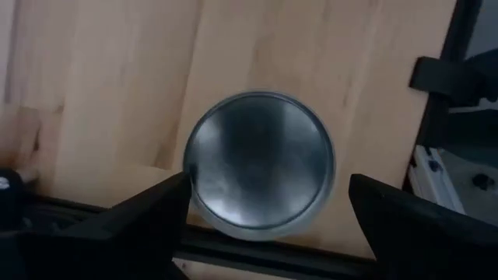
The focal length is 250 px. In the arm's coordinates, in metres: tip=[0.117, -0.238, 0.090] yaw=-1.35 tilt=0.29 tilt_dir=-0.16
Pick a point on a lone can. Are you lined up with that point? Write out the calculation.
Lone can: pixel (258, 162)
Going straight down, the gripper lands at: (272, 185)
Error right in the image ≈ -0.006 m
Error up in the image ≈ 0.010 m
Image right, in the arm's axes = (cos(yaw), sin(yaw)) = (cos(-1.35), sin(-1.35)) = (0.219, -0.976)
Image up, in the arm's axes = (-sin(yaw), cos(yaw)) = (0.976, 0.219)
Move = error right × image right + error up × image up = -0.006 × (0.219, -0.976) + 0.010 × (0.976, 0.219) = (0.008, 0.008) m
New position = tip + move = (0.117, -0.238) + (0.008, 0.008) = (0.125, -0.230) m
Length of the move = √(0.008² + 0.008²) = 0.011 m
Lined up (within 0.02 m)? 0.011 < 0.02, so yes
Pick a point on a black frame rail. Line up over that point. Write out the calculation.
Black frame rail: pixel (257, 260)
Going straight down, the gripper lands at: (272, 185)
Error right in the image ≈ 0.003 m
Error up in the image ≈ -0.086 m
Image right, in the arm's axes = (cos(yaw), sin(yaw)) = (cos(-1.35), sin(-1.35)) = (0.219, -0.976)
Image up, in the arm's axes = (-sin(yaw), cos(yaw)) = (0.976, 0.219)
Move = error right × image right + error up × image up = 0.003 × (0.219, -0.976) + (-0.086) × (0.976, 0.219) = (-0.083, -0.022) m
New position = tip + move = (0.117, -0.238) + (-0.083, -0.022) = (0.034, -0.260) m
Length of the move = √((-0.083)² + (-0.022)²) = 0.086 m
Lined up before the move (within 0.02 m)? 0.086 ≥ 0.02, so no
